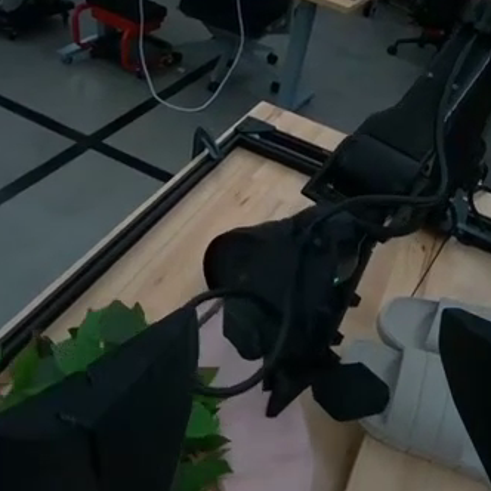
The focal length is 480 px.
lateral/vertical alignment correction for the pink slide 2.2 cm to the left; 29.9 cm down
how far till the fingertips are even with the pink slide approximately 24.5 cm
